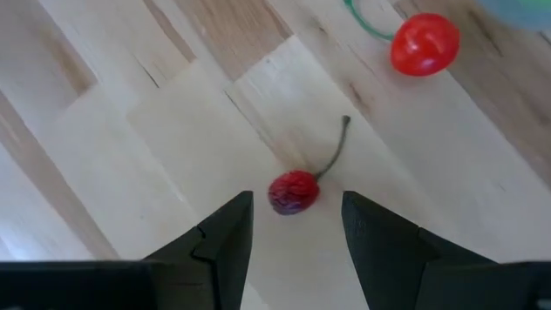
Question: Need to know the nearer one: the red tomato seen at (424, 43) or the surface at (211, 110). Reply in plain English.
Answer: I'd say the red tomato seen at (424, 43).

Question: What's the camera's distance to the stemmed red cherry seen at (295, 191)? Reply in plain English.
Answer: Around 120 mm.

Question: Depth to the surface at (237, 131), please. Reply in plain English.
Answer: I'd say 136 mm.

Question: For this image, determine the depth of the surface at (207, 84). Reply in plain English.
Answer: Maybe 136 mm.

Question: In the actual world, the stemmed red cherry seen at (295, 191) is how far from the red tomato seen at (424, 43)? Reply in plain English.
Answer: Around 77 mm, point to point.

